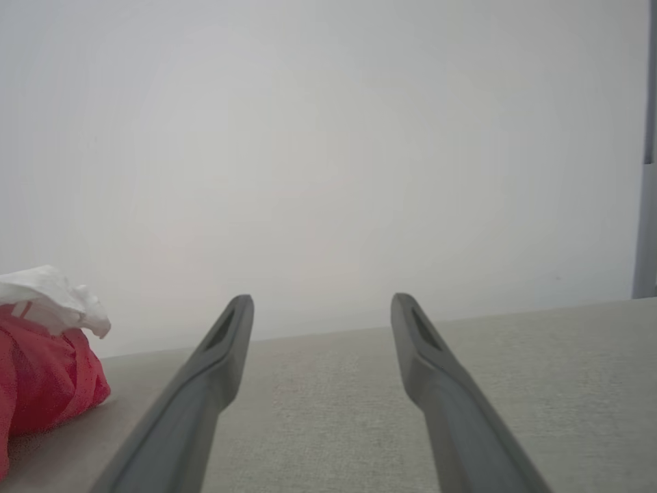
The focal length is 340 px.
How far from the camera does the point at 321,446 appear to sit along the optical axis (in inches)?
10.81

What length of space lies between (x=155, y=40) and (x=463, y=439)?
0.571 m

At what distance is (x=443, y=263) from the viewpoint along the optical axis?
0.516m

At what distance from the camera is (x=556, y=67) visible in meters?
0.403

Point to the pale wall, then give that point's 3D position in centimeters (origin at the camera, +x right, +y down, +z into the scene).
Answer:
[316, 137], at (-1.7, -15.3, 47.2)

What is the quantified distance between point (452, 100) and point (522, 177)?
0.137 metres

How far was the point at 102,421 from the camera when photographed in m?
0.376

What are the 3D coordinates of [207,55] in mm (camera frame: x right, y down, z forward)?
(-166, -261, 450)

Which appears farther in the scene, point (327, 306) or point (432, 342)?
point (327, 306)

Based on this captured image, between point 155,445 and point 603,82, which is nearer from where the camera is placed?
point 155,445

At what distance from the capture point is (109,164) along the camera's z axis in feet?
1.745

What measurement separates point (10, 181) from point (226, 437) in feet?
2.038

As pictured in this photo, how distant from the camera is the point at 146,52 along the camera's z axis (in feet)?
1.504

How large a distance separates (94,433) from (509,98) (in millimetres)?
627

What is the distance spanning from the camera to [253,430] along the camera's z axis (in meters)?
0.307

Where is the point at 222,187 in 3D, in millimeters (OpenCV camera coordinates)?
(-165, -92, 520)

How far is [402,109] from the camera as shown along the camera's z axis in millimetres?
444

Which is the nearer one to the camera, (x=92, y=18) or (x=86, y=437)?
(x=86, y=437)
